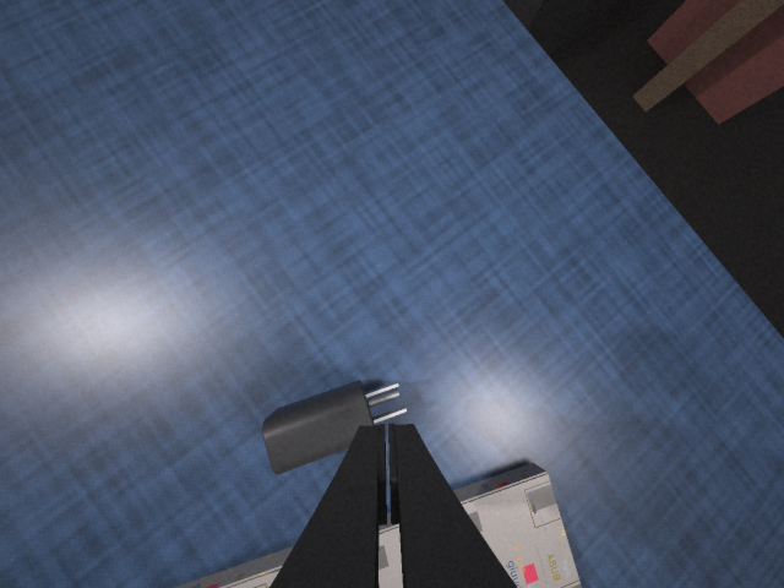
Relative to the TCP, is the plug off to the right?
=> nope
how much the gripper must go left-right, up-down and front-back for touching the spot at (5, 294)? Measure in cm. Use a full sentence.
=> To bring the fingertips to the spot at (5, 294), the gripper must move 20.0 centimeters left, 4.6 centimeters up and 6.5 centimeters forward.
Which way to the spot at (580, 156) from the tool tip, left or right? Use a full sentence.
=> The spot at (580, 156) is positioned to the gripper's right.
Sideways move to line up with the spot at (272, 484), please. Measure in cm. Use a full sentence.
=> The lateral shift required before the jaws line up with the spot at (272, 484) is 6.0 centimeters left.
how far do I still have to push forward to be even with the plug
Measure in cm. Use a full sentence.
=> The forward offset of the plug from the gripper's fingertips along the gripper's axis is 2.7 centimeters.
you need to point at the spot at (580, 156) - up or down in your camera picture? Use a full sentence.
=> To point straight at the spot at (580, 156), the robot's hand shifts in its camera picture up.
